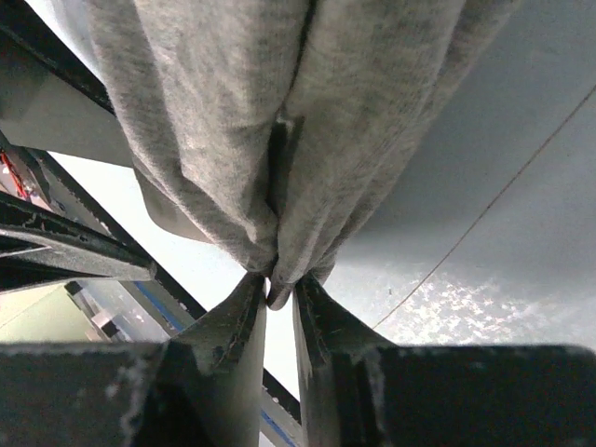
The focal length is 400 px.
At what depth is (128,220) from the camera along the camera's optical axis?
0.285 metres

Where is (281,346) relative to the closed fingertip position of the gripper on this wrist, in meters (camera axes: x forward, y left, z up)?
(0.078, 0.003, -0.052)

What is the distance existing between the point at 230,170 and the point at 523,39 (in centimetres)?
5.8

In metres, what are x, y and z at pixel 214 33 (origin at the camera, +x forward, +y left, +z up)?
(0.064, 0.014, 0.031)

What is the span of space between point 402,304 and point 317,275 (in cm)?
2.9

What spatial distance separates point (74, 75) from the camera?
135mm

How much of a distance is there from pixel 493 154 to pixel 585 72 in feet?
0.068

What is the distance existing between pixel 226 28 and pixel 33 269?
0.128 meters

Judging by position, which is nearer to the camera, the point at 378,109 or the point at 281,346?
the point at 378,109

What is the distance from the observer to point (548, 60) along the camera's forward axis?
66 mm

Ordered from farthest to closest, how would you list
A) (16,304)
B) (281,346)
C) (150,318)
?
(16,304), (150,318), (281,346)

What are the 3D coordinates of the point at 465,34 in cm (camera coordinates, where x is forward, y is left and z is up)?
(6.5, -2.7, 3.0)

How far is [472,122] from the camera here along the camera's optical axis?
8.0 centimetres

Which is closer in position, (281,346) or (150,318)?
(281,346)

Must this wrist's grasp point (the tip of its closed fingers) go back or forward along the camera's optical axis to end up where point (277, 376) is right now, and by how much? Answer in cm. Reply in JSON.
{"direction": "forward", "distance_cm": 11.4}

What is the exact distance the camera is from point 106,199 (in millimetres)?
295

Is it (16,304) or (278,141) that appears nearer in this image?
(278,141)

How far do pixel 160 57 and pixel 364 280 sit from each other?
0.302 feet

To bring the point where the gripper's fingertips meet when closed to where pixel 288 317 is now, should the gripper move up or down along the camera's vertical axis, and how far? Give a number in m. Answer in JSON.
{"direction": "down", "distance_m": 0.028}

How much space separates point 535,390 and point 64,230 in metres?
0.129

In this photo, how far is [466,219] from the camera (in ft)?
0.309

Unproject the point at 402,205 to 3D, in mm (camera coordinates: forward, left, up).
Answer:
(105, -27, 5)

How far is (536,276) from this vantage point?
91 millimetres

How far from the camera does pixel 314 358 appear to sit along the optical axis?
6.8 cm

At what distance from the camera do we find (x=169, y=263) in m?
0.281

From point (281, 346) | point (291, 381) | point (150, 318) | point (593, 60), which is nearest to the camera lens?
point (593, 60)

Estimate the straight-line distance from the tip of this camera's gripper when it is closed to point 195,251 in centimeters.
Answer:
9.7
